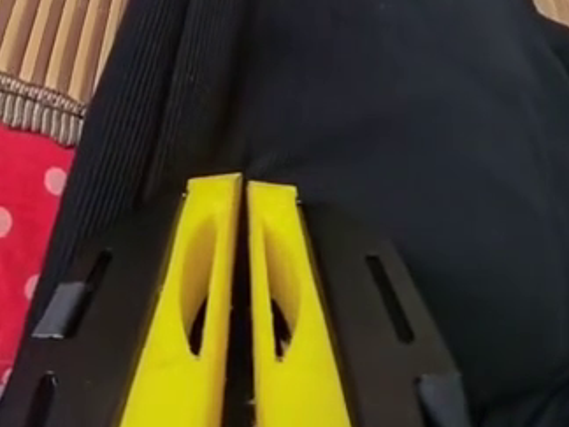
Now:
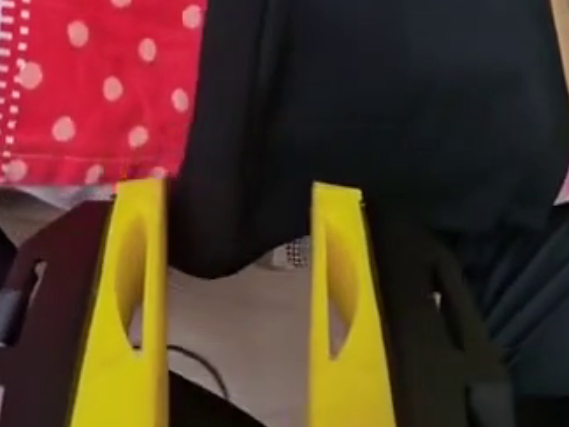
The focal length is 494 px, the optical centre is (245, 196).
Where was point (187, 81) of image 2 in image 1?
hidden
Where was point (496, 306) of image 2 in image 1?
out of view
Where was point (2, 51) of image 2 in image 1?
out of view
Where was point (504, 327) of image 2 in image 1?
out of view
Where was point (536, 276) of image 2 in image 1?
out of view
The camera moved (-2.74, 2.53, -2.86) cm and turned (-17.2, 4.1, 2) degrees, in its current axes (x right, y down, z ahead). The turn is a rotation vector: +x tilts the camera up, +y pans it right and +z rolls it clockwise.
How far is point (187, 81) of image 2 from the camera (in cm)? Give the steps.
In image 1: hidden, so can't triangulate
Depth by eye ≈ 19.2 cm
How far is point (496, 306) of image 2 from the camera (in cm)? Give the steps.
In image 1: out of view, so can't triangulate
Depth by eye ≈ 57.2 cm
